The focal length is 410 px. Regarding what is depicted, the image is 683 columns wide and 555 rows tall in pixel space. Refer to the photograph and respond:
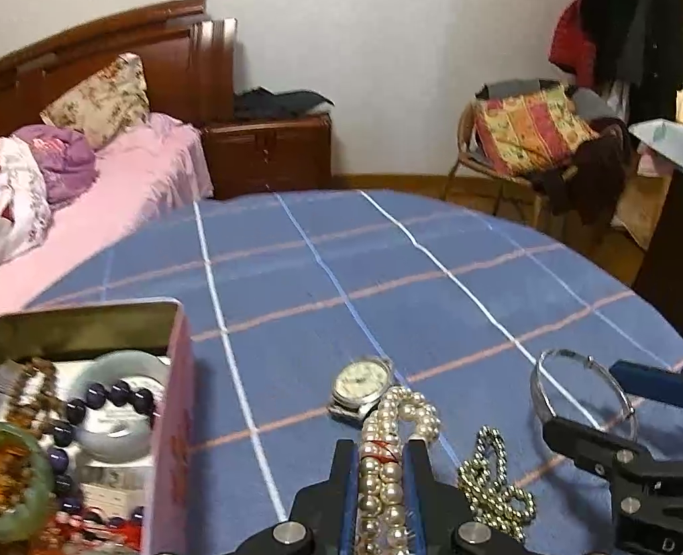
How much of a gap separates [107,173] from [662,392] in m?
1.410

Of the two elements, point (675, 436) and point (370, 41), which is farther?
point (370, 41)

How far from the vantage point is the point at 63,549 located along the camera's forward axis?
124mm

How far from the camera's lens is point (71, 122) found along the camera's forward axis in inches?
52.03

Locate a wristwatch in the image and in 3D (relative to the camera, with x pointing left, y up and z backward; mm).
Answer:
[362, 382], at (-11, -56, -217)

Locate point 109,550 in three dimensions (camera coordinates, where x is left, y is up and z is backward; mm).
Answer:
(104, -109, -127)

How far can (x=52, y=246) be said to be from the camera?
73.7 cm

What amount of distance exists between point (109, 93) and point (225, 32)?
542 mm

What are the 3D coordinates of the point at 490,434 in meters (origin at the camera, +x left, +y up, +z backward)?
(-0.079, -0.082, -0.199)

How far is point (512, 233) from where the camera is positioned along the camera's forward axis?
393 mm

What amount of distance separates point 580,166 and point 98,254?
50.89 inches

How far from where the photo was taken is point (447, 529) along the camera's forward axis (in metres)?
0.072

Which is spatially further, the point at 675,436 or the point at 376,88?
the point at 376,88

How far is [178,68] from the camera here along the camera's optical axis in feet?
4.980

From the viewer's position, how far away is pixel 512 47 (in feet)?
6.152

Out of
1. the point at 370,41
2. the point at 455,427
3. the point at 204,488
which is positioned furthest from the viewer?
the point at 370,41

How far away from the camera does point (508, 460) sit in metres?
0.186

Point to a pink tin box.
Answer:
(174, 392)

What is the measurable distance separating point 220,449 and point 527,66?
2.424 m

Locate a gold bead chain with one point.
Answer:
(494,486)

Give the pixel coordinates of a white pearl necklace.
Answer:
(387,486)
